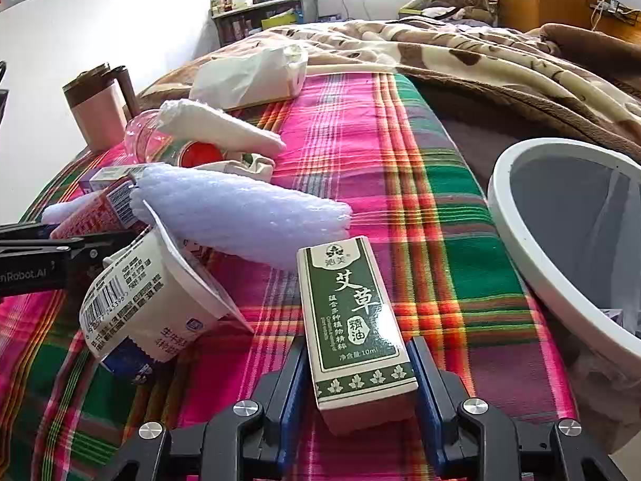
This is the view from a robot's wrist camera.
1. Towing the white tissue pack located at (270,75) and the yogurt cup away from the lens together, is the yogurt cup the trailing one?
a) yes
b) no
a)
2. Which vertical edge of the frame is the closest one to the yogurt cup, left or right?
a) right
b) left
b)
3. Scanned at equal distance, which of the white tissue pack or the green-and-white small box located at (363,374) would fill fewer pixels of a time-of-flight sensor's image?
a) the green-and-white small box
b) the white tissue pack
a)
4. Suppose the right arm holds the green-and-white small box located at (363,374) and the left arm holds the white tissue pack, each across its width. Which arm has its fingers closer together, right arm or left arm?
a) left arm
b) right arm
b)
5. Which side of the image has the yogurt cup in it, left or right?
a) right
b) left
b)
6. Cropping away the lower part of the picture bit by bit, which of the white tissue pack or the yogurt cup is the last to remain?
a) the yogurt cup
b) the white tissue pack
b)
